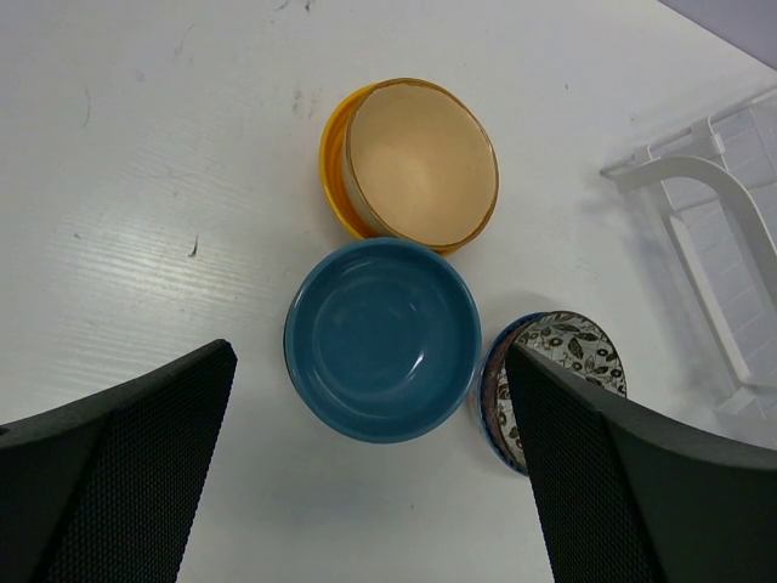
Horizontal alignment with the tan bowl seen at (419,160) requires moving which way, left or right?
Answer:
right
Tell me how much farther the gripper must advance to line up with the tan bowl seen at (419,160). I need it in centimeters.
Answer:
22.0
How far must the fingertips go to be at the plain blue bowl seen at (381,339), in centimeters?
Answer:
16.0
